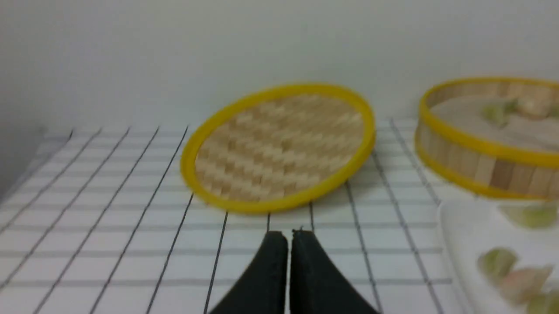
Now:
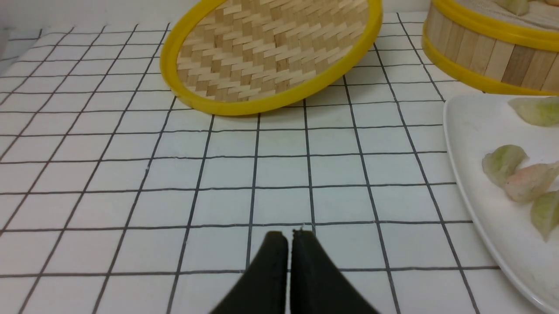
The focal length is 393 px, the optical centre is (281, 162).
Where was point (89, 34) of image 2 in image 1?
[115, 136]
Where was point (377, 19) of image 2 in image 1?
[371, 135]
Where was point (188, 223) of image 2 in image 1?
out of view
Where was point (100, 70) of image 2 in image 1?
[124, 169]
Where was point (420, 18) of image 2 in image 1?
[412, 125]
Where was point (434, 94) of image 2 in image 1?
[430, 195]
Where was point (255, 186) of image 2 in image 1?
hidden
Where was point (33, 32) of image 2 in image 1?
[64, 132]
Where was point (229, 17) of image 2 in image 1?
[242, 125]
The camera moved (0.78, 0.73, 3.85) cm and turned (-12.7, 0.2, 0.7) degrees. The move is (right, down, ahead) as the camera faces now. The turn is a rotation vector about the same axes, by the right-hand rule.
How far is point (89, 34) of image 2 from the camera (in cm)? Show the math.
Match in image 1: (115, 136)
Lens distortion: small
Corrected for the turn = (115, 136) rotated by (12.7, -0.2, -0.7) degrees = (106, 48)
Parallax in x = 106 − 89 = 17 px
Pixels from centre = 106 − 281 = -175 px
Depth = (focal length × move right − pixels from centre × move ahead) / parallax = (393 × 0.78 − (-175) × 3.85) / 17 = (306.54 − (-673.75)) / 17 = 980.29 / 17 = 57.7 cm
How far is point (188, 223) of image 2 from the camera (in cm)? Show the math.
Match in image 1: out of view, so can't triangulate
Estimated depth ≈ 30.1 cm
